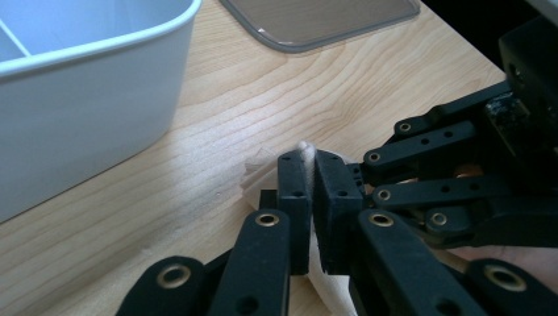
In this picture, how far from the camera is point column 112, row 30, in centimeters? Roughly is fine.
around 16 centimeters
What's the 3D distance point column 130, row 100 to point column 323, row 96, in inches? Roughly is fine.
around 6 inches
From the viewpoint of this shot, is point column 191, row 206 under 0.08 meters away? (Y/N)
N
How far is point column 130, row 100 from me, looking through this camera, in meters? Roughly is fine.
around 0.11 meters
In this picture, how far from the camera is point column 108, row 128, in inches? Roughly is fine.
around 4 inches
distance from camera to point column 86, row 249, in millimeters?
around 118 millimeters
